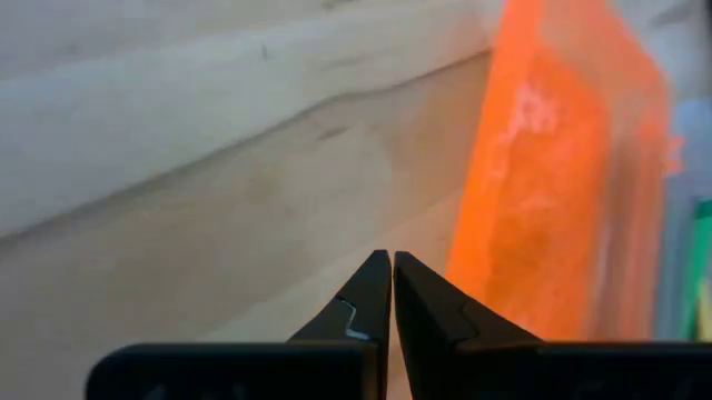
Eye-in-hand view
How far from the spot at pixel column 447, row 65 is the spot at pixel column 215, row 88?
A) 0.09 m
B) 0.14 m
C) 0.06 m
B

How far from the spot at pixel column 53, row 272 is the spot at pixel column 224, row 140?
A) 0.05 m
B) 0.07 m
C) 0.04 m
D) 0.10 m
B

How far from the spot at pixel column 210, row 30 is the spot at pixel column 56, row 309?
A) 0.12 m
B) 0.29 m
C) 0.18 m
A

At what distance from the camera does the spot at pixel column 210, row 30 appear?
A) 0.15 m
B) 0.28 m
C) 0.54 m
D) 1.04 m
A

How far is the spot at pixel column 447, row 65 from me, looking through this camera?
A) 0.22 m
B) 0.11 m
A

Tell me how far into the scene the spot at pixel column 53, row 272 sits, measured from the camera.
A) 0.12 m
B) 0.04 m
C) 0.02 m
D) 0.06 m
A

